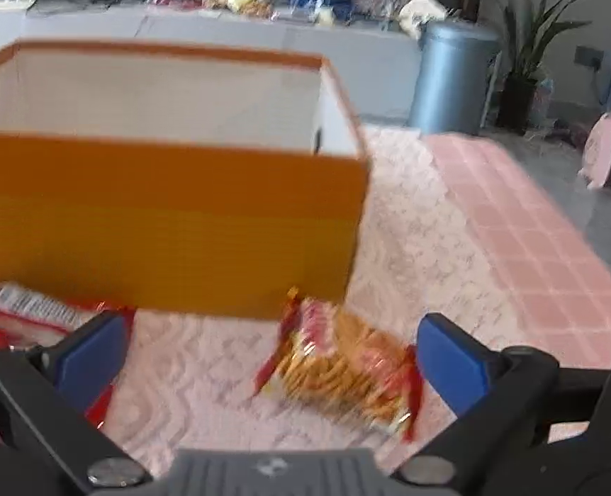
- how far behind the point at (215,265), depth-wise, is the point at (396,263)? Tell me briefly.
- by 0.103 metres
- depth of the point at (30,215)
Tell me briefly.
- The point at (30,215) sits about 0.278 metres away.
- Estimate the distance that separates the point at (30,215) and the point at (396,263). Tell me briefly.
- About 0.265 metres, straight-line.
- Is the distance from the camera to the point at (475,44) smaller than the distance from the camera to the point at (35,407)? Answer yes or no.
- No.
